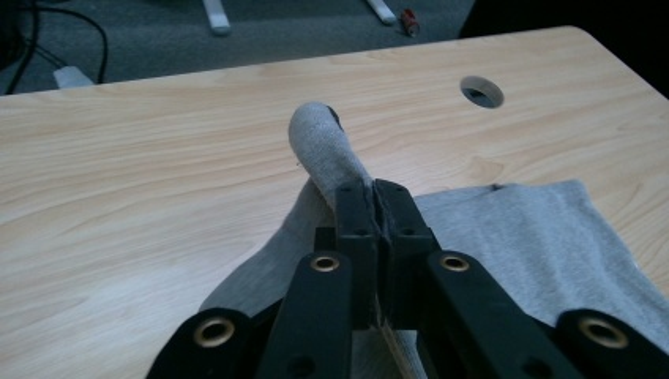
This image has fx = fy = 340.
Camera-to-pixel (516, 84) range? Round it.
Approximately 39 centimeters.
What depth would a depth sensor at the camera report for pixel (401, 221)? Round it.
The depth is 9 centimeters.
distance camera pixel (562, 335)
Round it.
It's roughly 6 centimeters from the lens.
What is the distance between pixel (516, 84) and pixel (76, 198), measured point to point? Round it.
They're about 43 centimeters apart.
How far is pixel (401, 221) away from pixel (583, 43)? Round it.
About 54 centimeters.
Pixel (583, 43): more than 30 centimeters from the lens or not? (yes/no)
yes
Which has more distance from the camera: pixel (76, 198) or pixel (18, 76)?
Pixel (18, 76) is farther.
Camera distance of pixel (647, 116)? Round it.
It's roughly 39 centimeters from the lens.
